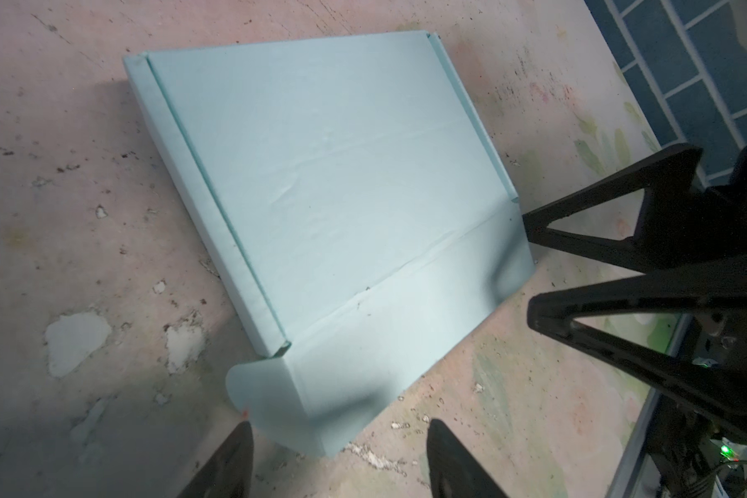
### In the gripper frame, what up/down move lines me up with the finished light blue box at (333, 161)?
Up: 0.074 metres.

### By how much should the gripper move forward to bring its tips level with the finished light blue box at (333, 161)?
0.060 metres.

